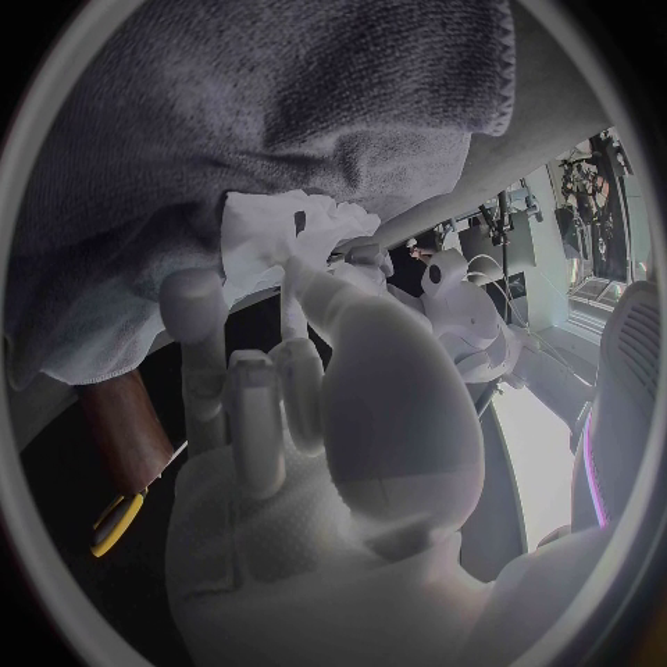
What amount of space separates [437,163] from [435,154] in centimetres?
2.3

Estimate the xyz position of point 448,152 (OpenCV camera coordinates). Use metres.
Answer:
(0.075, -0.090, 0.081)

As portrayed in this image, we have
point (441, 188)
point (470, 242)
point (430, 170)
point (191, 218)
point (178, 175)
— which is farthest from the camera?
point (470, 242)

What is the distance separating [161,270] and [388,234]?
0.37 m

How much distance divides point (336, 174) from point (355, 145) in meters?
0.01

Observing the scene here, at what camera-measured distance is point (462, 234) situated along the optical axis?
0.95 m

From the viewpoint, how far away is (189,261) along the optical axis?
0.261 ft

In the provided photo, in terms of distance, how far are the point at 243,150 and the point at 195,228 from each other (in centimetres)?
3.5

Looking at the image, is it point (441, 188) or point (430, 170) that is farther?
point (441, 188)

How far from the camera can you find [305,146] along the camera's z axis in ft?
0.15

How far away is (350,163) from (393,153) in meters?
0.02

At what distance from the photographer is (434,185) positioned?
13.7cm

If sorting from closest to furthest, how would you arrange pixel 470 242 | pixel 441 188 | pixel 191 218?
pixel 191 218 → pixel 441 188 → pixel 470 242

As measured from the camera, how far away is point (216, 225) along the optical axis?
6.8 centimetres

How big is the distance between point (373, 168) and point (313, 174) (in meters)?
0.04

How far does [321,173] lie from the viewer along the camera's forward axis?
6.3cm

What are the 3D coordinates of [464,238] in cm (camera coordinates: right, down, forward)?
(87.4, -48.5, 94.5)

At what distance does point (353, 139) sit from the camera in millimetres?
58

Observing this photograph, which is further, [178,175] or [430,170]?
[430,170]

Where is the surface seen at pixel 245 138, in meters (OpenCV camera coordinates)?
(-0.023, -0.044, 0.039)

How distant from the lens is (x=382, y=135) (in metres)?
0.06

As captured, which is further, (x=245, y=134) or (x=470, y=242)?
(x=470, y=242)

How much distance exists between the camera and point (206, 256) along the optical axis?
0.283 ft
